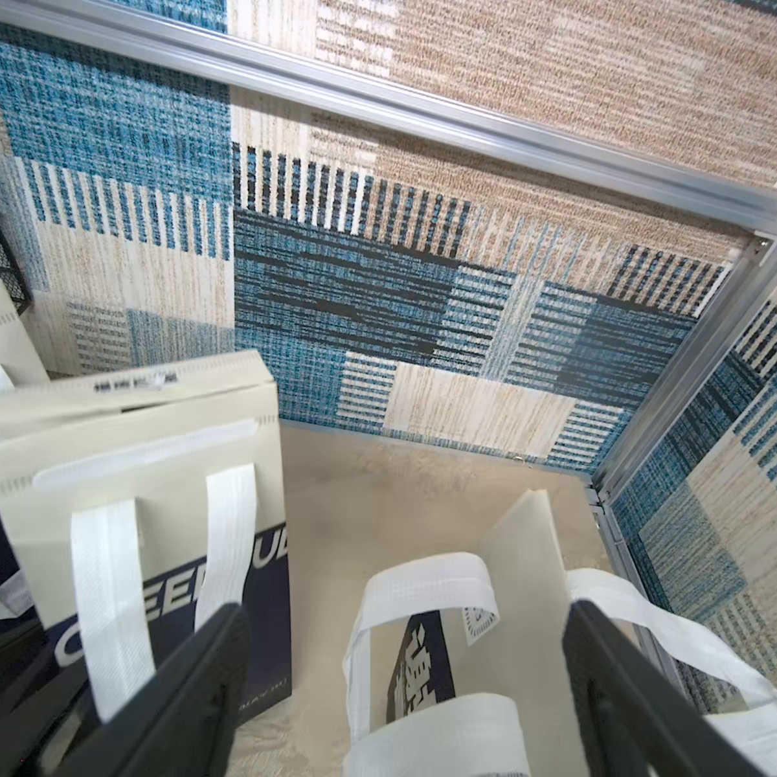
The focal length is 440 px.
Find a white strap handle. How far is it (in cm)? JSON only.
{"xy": [459, 737], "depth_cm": 16.7}
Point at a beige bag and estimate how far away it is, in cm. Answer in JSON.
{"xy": [139, 497], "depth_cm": 19.7}
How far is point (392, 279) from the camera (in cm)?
51.5
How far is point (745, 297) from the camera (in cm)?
47.5
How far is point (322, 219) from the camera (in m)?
0.474
